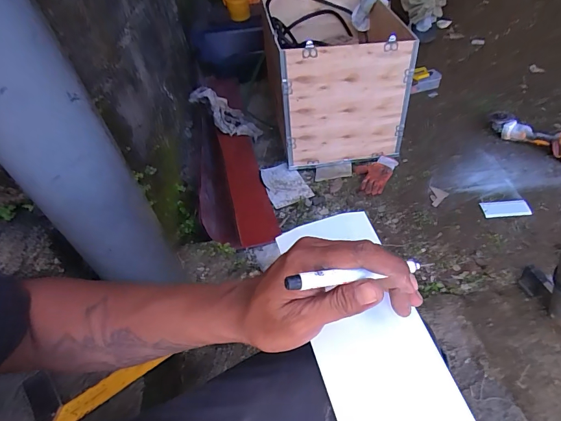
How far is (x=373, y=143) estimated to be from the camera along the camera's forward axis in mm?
1444

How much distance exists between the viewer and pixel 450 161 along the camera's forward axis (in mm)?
1400

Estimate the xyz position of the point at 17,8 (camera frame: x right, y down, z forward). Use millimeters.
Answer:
(-310, -241, 512)

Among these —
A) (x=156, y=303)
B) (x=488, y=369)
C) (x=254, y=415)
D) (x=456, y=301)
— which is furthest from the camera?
(x=456, y=301)

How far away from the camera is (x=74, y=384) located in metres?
0.638

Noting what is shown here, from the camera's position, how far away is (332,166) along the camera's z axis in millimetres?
1488

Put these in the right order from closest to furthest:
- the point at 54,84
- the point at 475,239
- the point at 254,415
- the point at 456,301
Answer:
the point at 254,415 < the point at 54,84 < the point at 456,301 < the point at 475,239

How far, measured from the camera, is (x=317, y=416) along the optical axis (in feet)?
0.932

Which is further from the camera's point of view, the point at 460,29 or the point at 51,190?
the point at 460,29

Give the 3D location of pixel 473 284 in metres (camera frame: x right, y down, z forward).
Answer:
(0.571, 0.218, 0.997)

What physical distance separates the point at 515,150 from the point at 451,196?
381mm

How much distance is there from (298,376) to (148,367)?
423 mm

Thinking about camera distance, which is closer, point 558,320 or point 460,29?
point 558,320

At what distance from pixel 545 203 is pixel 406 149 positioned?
1.836 ft

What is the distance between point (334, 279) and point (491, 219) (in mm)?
1158

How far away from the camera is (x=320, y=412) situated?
0.932ft

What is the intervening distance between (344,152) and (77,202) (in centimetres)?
104.0

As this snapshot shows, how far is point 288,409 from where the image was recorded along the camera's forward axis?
293 millimetres

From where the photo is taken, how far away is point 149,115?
1135mm

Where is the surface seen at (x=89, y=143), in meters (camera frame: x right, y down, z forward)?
(-0.287, -0.100, 0.620)

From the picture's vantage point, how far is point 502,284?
980mm

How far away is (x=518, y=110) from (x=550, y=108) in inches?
6.02

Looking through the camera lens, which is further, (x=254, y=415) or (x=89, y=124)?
(x=89, y=124)
